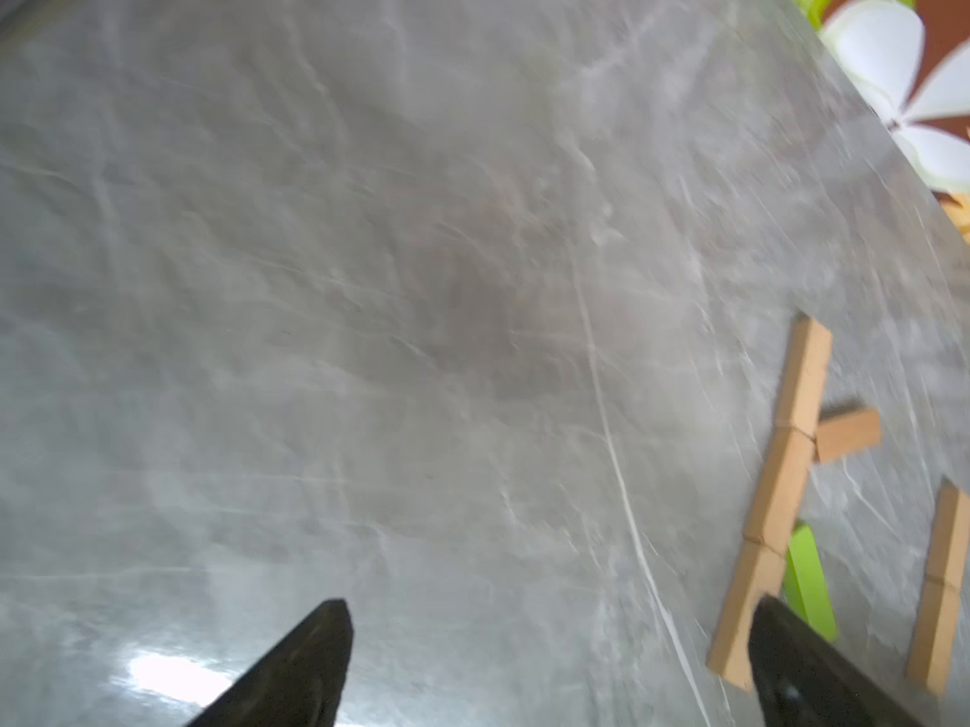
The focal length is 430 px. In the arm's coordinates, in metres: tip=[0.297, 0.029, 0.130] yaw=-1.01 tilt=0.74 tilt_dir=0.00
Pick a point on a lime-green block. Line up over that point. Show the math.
Lime-green block: pixel (805, 590)
Going straight down, the gripper lands at: (436, 529)
Error right in the image ~ 0.235 m
Error up in the image ~ -0.052 m
Image right, in the arm's axes = (cos(yaw), sin(yaw)) = (cos(-1.01), sin(-1.01)) = (0.532, -0.847)
Image up, in the arm's axes = (-sin(yaw), cos(yaw)) = (0.847, 0.532)
Move = error right * image right + error up * image up = 0.235 * (0.532, -0.847) + (-0.052) * (0.847, 0.532) = (0.081, -0.227) m
Target = tip + move = (0.297, 0.029) + (0.081, -0.227) = (0.378, -0.198) m
Length of the move = sqrt(0.081**2 + (-0.227)**2) = 0.241 m
Lined up before moving (within 0.02 m)? 0.241 >= 0.02, so no
